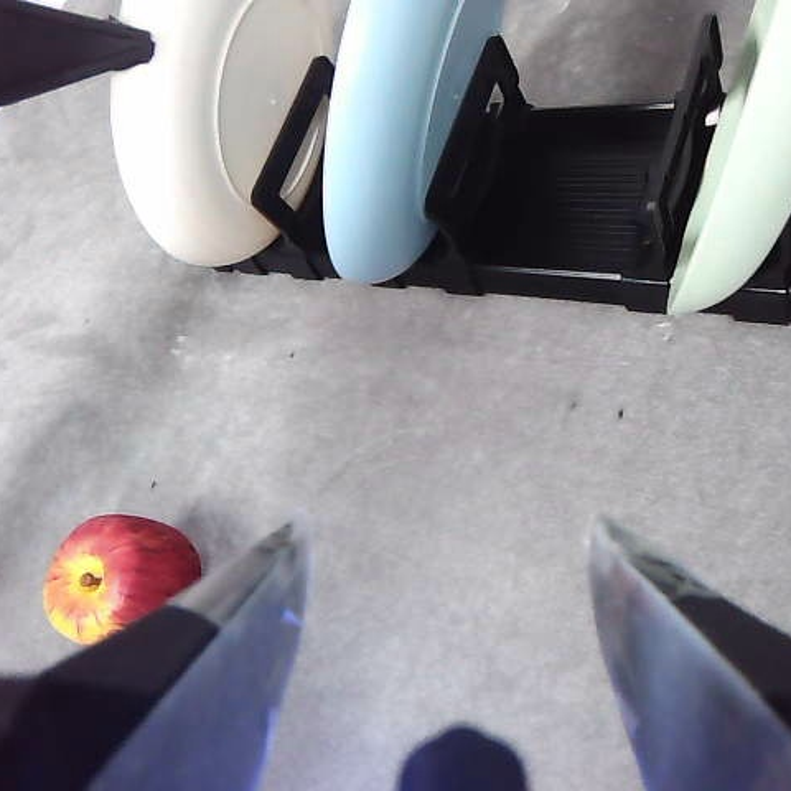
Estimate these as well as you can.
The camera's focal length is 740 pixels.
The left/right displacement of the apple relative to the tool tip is 16.9 cm left.
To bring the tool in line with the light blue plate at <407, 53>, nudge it left.
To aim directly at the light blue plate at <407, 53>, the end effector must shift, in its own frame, up.
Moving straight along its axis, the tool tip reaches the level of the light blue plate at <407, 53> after 18.7 cm.
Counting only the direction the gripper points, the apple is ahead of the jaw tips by 20.6 cm.
